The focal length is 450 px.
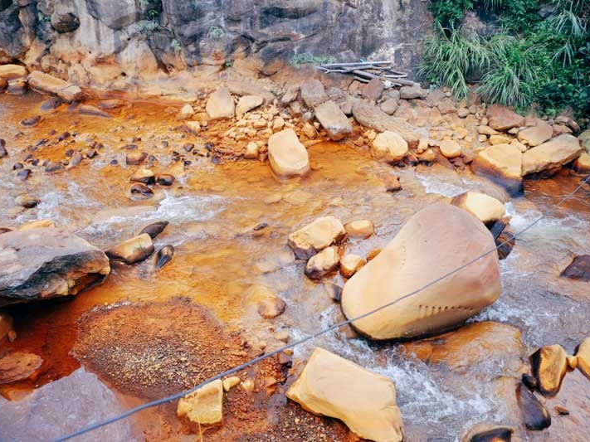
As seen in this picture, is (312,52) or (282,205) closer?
(282,205)

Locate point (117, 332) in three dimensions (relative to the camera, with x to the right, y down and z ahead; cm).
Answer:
(-152, 95, 385)

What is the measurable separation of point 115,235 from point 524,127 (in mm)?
5796

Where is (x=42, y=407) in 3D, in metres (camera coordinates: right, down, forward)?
(-1.88, 1.39, 3.35)

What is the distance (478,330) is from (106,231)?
13.1 feet

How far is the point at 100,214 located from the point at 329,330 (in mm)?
3163

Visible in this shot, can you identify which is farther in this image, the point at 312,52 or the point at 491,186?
the point at 312,52

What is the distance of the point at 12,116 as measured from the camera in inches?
285

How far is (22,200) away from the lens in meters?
5.37

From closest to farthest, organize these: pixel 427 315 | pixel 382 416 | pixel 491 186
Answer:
pixel 382 416 < pixel 427 315 < pixel 491 186

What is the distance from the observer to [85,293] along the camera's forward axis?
4.22m

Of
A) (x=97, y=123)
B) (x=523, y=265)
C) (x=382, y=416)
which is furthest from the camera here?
(x=97, y=123)

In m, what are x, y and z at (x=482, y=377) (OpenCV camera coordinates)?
(1.50, 1.26, 3.60)

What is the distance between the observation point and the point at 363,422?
308 centimetres

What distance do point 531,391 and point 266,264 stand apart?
2.57 meters

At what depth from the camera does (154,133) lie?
22.5 ft

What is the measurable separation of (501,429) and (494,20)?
6.38 metres

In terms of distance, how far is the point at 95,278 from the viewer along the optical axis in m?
4.30

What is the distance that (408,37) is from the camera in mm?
7349

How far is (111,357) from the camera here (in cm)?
367

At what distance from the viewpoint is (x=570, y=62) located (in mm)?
6625

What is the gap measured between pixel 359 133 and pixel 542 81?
112 inches

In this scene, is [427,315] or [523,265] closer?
[427,315]
